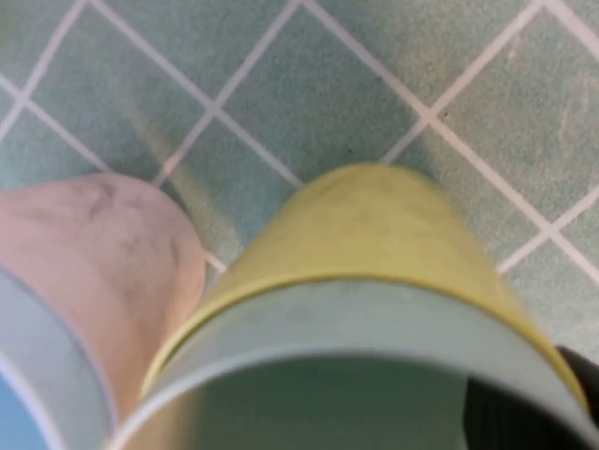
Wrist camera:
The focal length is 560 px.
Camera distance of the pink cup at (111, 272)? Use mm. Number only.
129
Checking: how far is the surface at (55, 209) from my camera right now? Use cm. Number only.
13.3
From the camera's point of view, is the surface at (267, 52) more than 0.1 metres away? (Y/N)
Y.
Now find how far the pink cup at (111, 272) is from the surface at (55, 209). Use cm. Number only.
2.1
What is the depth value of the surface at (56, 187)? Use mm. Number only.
151
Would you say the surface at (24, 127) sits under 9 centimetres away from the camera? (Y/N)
N.
